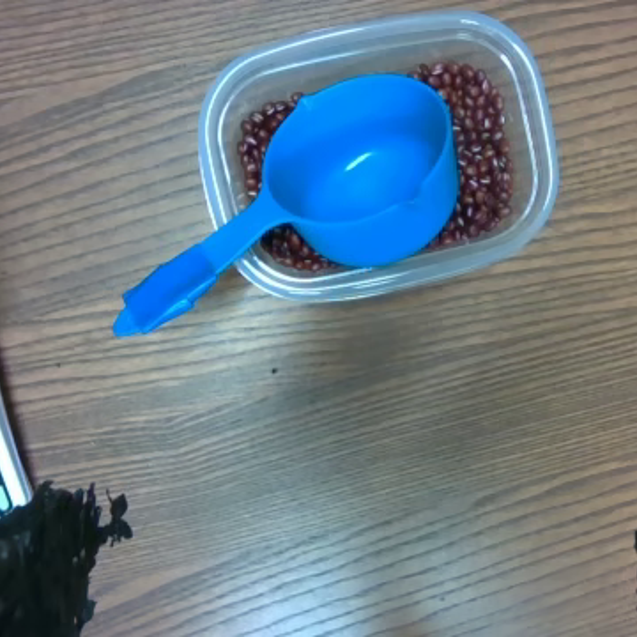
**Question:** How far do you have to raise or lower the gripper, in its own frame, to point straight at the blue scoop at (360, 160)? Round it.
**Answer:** 0.02 m up

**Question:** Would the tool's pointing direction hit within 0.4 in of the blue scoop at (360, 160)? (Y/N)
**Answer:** N

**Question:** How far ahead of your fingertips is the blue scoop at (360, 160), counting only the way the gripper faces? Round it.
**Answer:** ~0.23 m

